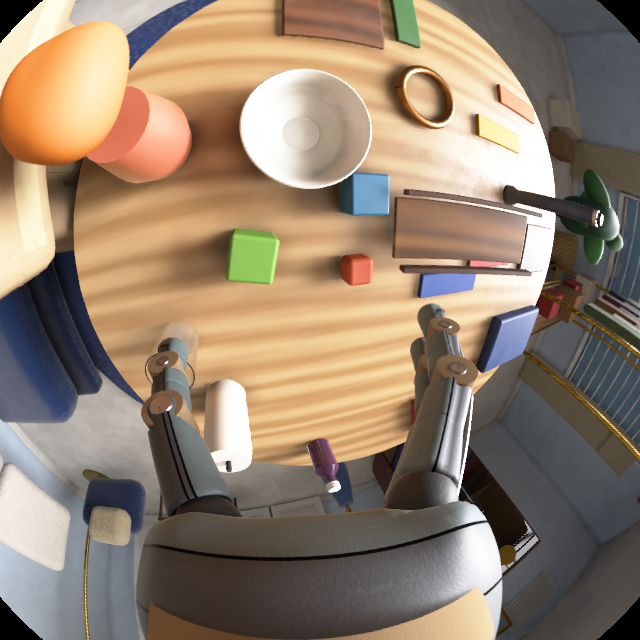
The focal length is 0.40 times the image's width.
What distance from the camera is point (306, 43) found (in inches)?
7.63

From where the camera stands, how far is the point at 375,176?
0.900 feet

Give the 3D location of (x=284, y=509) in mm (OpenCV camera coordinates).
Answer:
(-381, 2036, 2199)

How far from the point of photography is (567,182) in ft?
4.633

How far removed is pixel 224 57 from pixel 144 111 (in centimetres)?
18.3

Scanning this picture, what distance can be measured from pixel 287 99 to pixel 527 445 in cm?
422.5

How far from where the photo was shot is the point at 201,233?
0.289m

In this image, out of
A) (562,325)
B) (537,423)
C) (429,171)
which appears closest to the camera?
(429,171)

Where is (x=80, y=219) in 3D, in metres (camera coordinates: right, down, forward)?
(-0.324, -0.136, 0.217)

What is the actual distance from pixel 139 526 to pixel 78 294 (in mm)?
1593

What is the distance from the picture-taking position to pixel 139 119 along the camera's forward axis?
0.116 meters

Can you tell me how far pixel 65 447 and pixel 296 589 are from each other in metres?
2.689

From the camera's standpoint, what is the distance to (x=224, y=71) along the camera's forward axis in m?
0.192

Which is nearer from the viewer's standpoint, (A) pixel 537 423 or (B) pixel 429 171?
(B) pixel 429 171

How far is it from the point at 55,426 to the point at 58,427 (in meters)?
0.033

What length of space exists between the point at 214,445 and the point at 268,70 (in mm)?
493

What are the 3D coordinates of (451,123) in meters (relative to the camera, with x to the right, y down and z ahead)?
(0.219, -0.327, 0.296)

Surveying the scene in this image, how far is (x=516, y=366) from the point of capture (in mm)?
2472

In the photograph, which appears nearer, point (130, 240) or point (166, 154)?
point (166, 154)

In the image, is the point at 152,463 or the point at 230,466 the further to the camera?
the point at 152,463

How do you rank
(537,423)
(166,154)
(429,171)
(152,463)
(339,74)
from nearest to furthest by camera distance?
(166,154) < (339,74) < (429,171) < (152,463) < (537,423)

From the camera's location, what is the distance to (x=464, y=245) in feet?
1.122

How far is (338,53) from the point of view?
210mm
